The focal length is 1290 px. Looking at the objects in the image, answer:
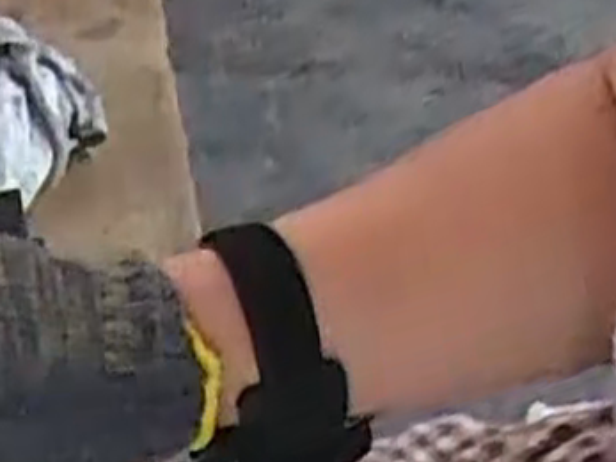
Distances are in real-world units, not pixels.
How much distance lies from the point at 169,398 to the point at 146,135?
0.888 ft

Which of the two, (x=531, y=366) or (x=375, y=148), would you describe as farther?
(x=375, y=148)

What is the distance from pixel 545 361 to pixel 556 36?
4.274ft

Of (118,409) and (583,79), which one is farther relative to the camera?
(583,79)

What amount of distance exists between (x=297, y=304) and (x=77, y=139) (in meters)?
0.231

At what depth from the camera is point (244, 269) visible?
405 mm

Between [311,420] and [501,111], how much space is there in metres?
0.122

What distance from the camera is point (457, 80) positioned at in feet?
5.373

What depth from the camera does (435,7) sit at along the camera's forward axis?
165.4 cm

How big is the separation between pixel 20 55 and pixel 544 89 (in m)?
0.246

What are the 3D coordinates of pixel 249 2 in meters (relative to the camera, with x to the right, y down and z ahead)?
(-0.077, -0.299, 1.673)

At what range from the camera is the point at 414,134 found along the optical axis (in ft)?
5.256

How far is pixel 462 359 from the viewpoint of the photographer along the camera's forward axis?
0.421 metres

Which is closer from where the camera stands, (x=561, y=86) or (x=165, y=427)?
(x=165, y=427)

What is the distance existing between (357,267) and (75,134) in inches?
9.09

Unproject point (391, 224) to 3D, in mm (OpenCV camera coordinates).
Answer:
(27, -2, 417)

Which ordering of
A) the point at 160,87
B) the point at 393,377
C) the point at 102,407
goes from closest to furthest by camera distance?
the point at 102,407 → the point at 393,377 → the point at 160,87

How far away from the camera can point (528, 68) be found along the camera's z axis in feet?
5.501

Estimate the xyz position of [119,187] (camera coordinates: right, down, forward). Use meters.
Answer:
(-0.089, -0.021, 0.610)

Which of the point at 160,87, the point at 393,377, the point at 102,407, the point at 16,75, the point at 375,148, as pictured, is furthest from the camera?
the point at 375,148

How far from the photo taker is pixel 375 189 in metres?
0.424

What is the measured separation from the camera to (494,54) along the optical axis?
5.434 feet

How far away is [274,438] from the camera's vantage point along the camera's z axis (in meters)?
0.412
